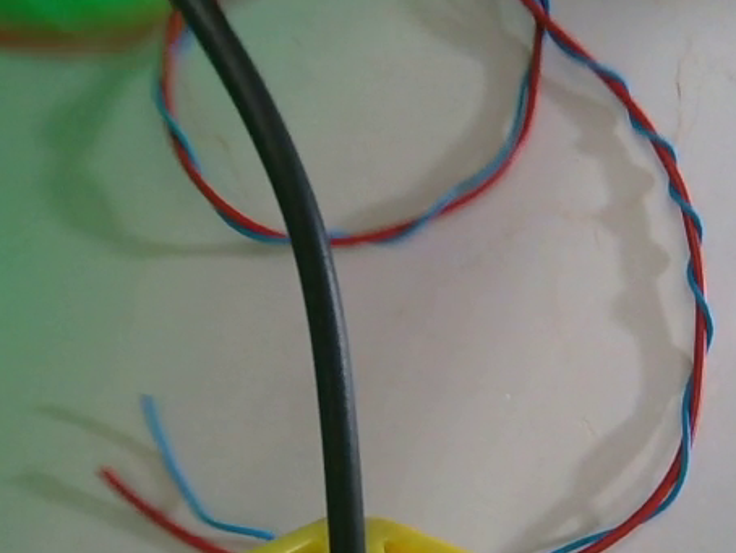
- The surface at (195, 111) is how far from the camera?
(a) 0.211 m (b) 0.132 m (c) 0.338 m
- a
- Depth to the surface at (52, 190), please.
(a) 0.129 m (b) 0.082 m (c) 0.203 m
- c
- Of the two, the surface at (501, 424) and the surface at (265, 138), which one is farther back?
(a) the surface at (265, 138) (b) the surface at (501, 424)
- b
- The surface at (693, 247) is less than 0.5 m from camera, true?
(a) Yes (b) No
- a
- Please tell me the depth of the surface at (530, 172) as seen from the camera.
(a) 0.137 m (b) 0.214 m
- b
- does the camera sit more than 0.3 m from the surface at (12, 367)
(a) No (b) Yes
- a
